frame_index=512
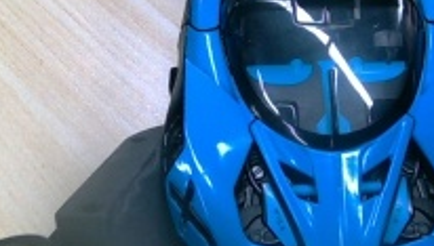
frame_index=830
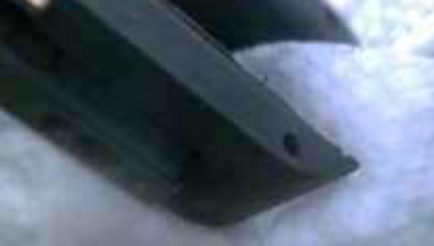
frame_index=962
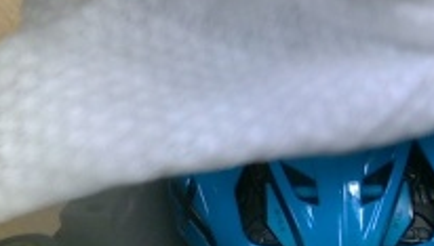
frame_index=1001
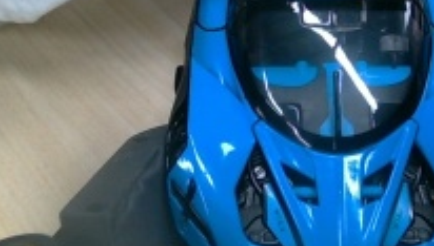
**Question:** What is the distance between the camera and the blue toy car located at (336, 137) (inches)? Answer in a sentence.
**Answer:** Seen from the camera, the blue toy car located at (336, 137) lies at a depth of 3.0 inches.

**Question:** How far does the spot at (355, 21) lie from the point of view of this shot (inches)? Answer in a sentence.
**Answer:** The estimated depth of the spot at (355, 21) from the camera is 3.2 inches.

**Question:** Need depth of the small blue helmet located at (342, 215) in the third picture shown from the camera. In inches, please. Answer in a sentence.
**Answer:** In camera coordinates, the small blue helmet located at (342, 215) in the third picture shown has a depth of 2.8 inches.

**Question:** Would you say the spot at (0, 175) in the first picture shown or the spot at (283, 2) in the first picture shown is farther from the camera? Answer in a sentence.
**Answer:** Looking at the spot at (0, 175) in the first picture shown and the spot at (283, 2) in the first picture shown, the one further back is the spot at (0, 175) in the first picture shown.

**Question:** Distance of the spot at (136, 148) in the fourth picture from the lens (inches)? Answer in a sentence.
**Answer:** The estimated depth of the spot at (136, 148) in the fourth picture from the camera is 3.4 inches.

